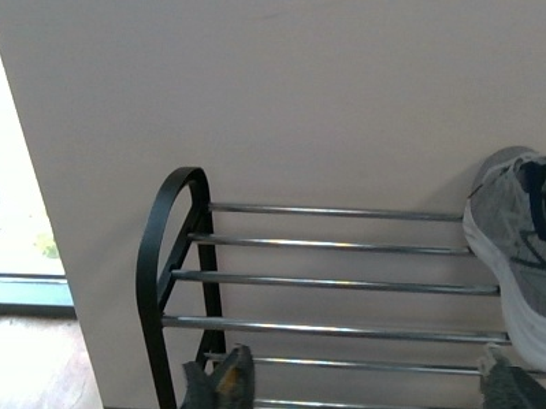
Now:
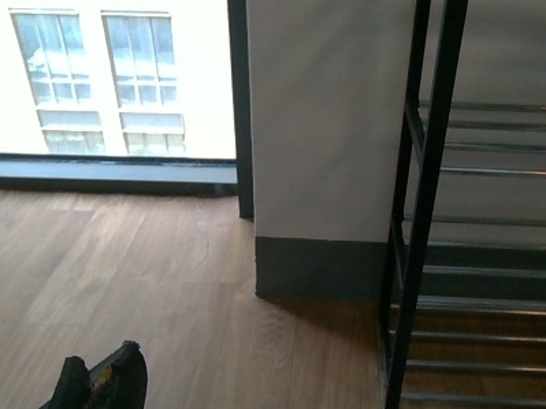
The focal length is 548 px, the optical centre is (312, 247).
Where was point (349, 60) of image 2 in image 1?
hidden
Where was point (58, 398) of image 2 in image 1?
on the gripper
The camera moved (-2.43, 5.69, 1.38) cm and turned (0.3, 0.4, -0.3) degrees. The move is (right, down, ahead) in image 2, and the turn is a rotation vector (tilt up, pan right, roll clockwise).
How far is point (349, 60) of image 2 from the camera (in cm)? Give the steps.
Same point in image 1: hidden, so can't triangulate
Estimated depth ≈ 64.6 cm
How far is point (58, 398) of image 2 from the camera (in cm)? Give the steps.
Same point in image 1: it moves with the camera, so can't triangulate
Estimated depth ≈ 7.8 cm
